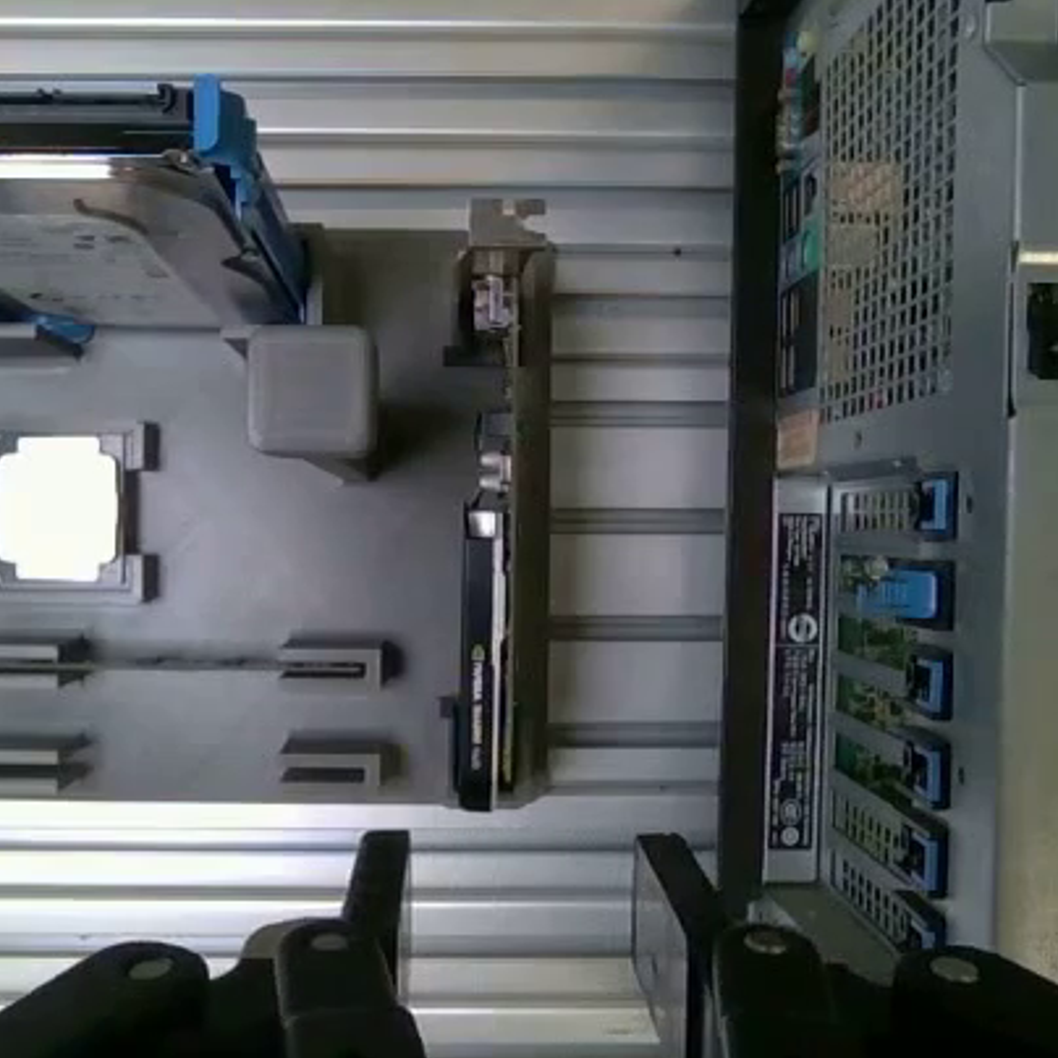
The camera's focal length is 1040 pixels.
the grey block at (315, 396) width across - 0.03m
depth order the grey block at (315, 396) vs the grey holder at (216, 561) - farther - The grey holder
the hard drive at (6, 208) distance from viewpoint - 0.24m
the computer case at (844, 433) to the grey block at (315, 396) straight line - 0.16m
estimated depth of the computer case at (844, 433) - 0.30m
